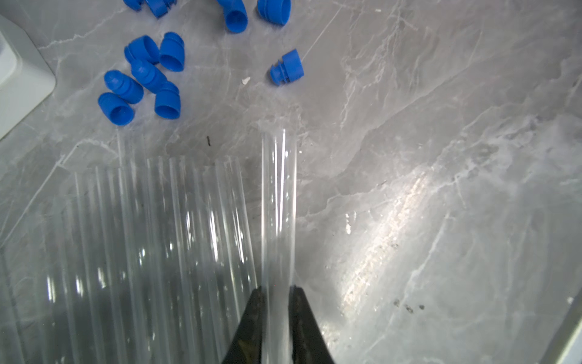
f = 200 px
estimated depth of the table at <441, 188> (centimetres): 12.5
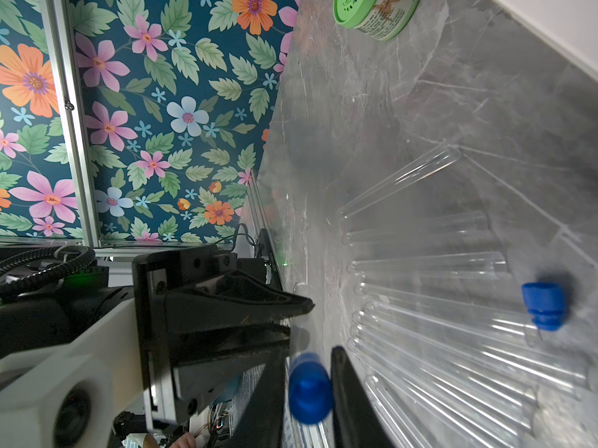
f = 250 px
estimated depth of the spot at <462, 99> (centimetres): 17.8
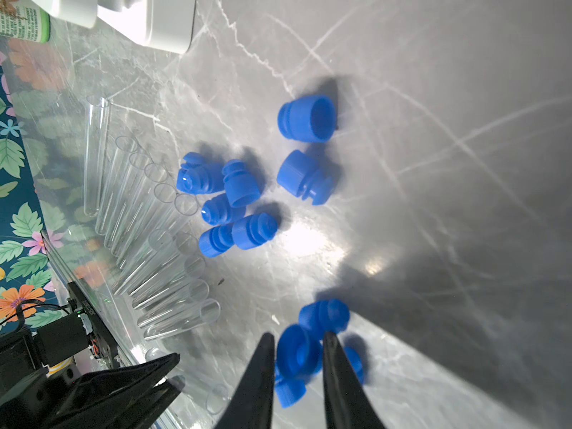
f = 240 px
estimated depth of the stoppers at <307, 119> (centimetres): 8.0
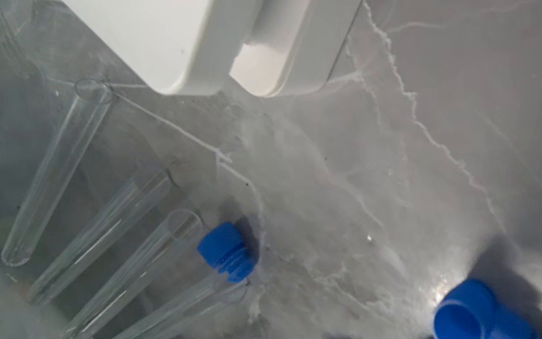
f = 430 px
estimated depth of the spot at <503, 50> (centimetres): 10.5
